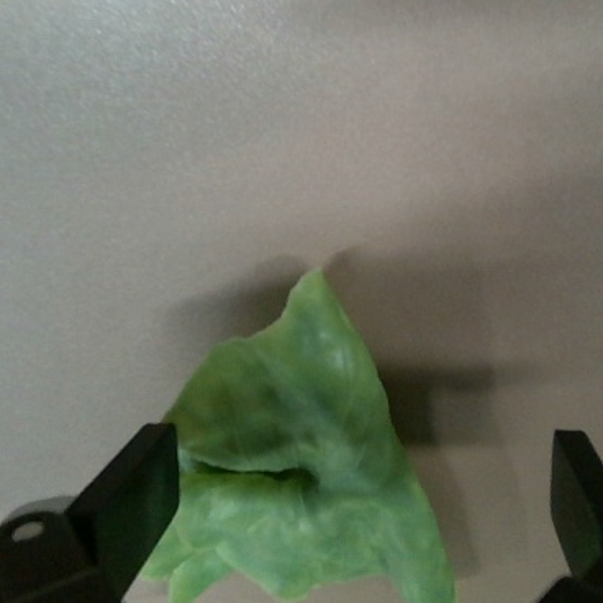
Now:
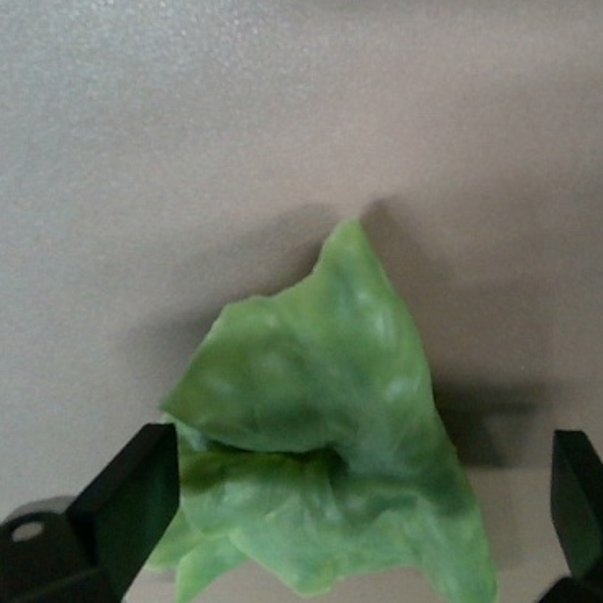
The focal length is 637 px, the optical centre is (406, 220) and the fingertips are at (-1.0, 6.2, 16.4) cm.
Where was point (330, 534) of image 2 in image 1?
[304, 545]
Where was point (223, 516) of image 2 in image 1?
[210, 531]
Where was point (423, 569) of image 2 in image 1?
[389, 577]
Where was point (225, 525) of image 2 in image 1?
[212, 539]
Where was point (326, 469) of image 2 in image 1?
[300, 486]
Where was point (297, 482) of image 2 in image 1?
[274, 498]
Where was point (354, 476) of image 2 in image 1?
[324, 491]
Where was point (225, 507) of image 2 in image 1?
[211, 522]
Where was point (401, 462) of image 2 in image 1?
[363, 478]
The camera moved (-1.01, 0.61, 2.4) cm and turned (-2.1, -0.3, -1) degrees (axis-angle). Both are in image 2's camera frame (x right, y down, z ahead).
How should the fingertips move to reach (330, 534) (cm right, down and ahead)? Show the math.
In image 1: (304, 545)
Lens distortion: small
Corrected for the turn = (304, 545) rotated by (2.1, 0.3, 1) degrees = (304, 514)
Disparity in x = 304 − 330 = -26 px
Pixels from centre = 304 − 406 = -102 px
Depth = (focal length × move right − pixels from centre × move ahead) ÷ disparity = (637 × (-1.01) − (-102) × 2.4) ÷ (-26) = (-643.37 − (-244.8)) ÷ (-26) = -398.57 ÷ (-26) = 15.3 cm
Right of the camera = (x − centre x) × depth ÷ focal length = (330 − 406) × 15.3 ÷ 637 = -1.8 cm
Down from the camera = (y − centre y) × depth ÷ focal length = (534 − 220) × 15.3 ÷ 637 = 7.5 cm
Offset = (right, down, depth) − fingertips = (-1.8, 7.5, 15.3) − (-1.0, 6.2, 16.4) = (-0.8, 1.3, -1.1) cm
If I closed now, would that point be between the fingertips? maybe
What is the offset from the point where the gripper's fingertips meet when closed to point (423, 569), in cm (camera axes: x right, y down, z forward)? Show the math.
In image 1: (389, 577)
Lens distortion: small
Corrected for the turn = (389, 577) rotated by (2.1, 0.3, 1) degrees = (387, 547)
Disparity in x = 387 − 423 = -36 px
Pixels from centre = 387 − 406 = -19 px
Depth = (focal length × move right − pixels from centre × move ahead) ÷ disparity = (637 × (-1.01) − (-19) × 2.4) ÷ (-36) = (-643.37 − (-45.6)) ÷ (-36) = -597.77 ÷ (-36) = 16.6 cm
Right of the camera = (x − centre x) × depth ÷ focal length = (423 − 406) × 16.6 ÷ 637 = 0.4 cm
Down from the camera = (y − centre y) × depth ÷ focal length = (569 − 220) × 16.6 ÷ 637 = 9.1 cm
Offset = (right, down, depth) − fingertips = (0.4, 9.1, 16.6) − (-1.0, 6.2, 16.4) = (1.4, 2.9, 0.2) cm
If I closed now, would that point be between the fingertips? no
